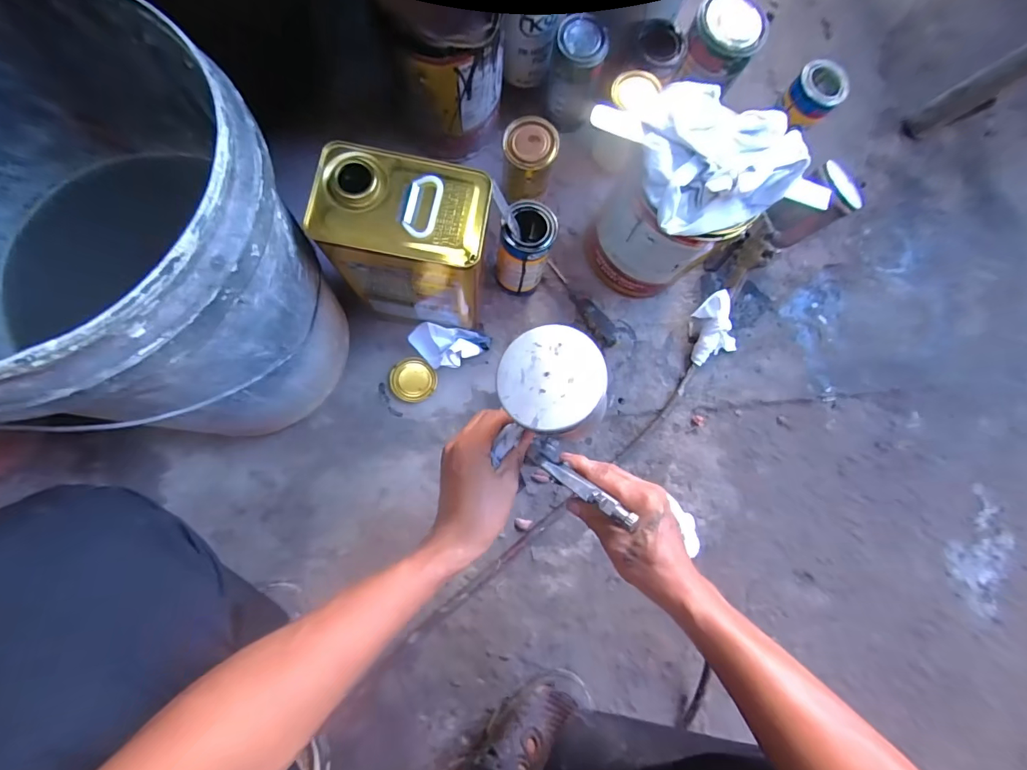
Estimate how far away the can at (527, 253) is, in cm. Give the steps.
Opposite edges: (539, 202), (507, 291)
Actual size ≈ 13.4 cm
Size in the image = sqrt((539 - 507)^2 + (291 - 202)^2) = 95 px
Focal length ≈ 430 px
Distance = focal length * actual size / size in the image = 430 * 13.4 / 95 = 60.7 cm
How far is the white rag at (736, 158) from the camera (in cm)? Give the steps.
Opposite edges: (642, 158), (810, 158)
Actual size ≈ 18.2 cm
Size in the image = 810 - 642 = 168 px
Distance = focal length * actual size / size in the image = 430 * 18.2 / 168 = 46.6 cm
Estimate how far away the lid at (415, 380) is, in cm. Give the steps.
Opposite edges: (388, 381), (437, 381)
Actual size ≈ 7.2 cm
Size in the image = 437 - 388 = 49 px
Distance = focal length * actual size / size in the image = 430 * 7.2 / 49 = 63.2 cm
